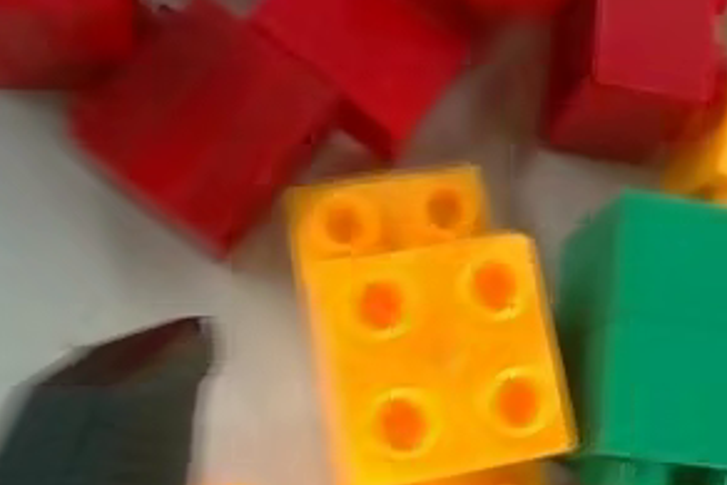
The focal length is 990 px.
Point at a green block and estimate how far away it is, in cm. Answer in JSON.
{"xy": [666, 262], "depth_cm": 13.7}
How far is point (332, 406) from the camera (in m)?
0.128
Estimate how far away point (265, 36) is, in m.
0.145
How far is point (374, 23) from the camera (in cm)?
15.0
